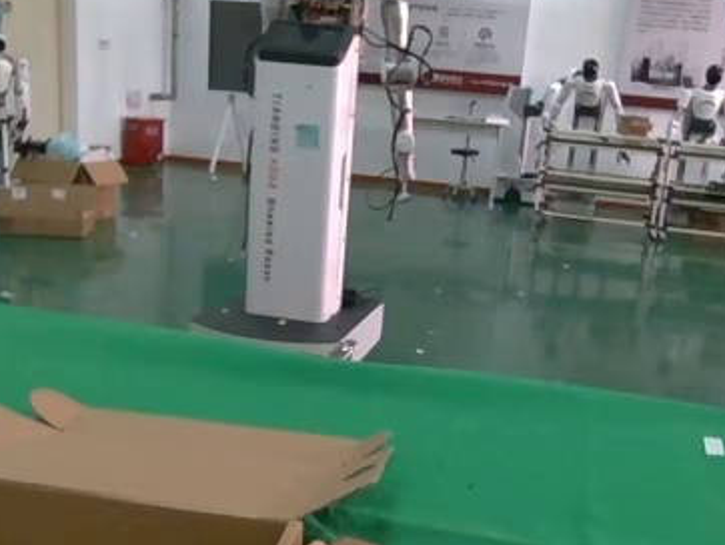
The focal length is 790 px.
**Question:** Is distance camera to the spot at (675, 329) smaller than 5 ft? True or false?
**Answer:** False.

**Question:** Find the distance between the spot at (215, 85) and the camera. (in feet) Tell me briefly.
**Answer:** The depth is 22.2 ft.

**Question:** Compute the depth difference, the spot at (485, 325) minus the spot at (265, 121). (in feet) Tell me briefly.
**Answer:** It's 3.7 ft deeper.

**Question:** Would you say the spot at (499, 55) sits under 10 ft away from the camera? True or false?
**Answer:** False.

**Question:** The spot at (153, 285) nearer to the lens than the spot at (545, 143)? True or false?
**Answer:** True.

